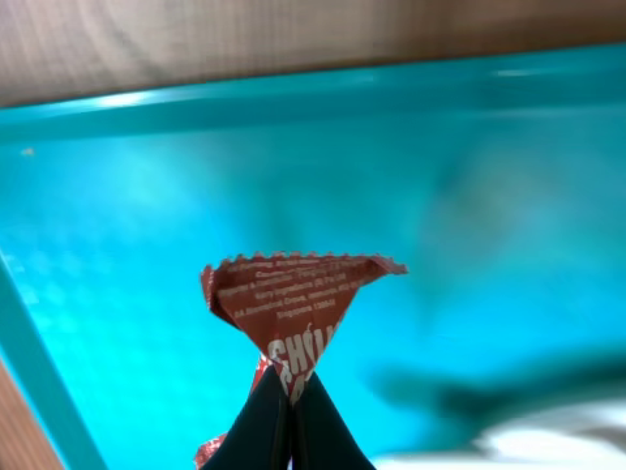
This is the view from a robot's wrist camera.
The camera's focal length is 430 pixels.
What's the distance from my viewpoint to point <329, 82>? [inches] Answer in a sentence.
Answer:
The distance between the camera and point <329, 82> comes out to 5 inches.
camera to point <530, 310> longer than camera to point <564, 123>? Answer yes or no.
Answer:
Yes
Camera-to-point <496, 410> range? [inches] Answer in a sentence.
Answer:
As far as I can tell, point <496, 410> is 7 inches from the camera.
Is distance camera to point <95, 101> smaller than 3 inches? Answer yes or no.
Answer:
No
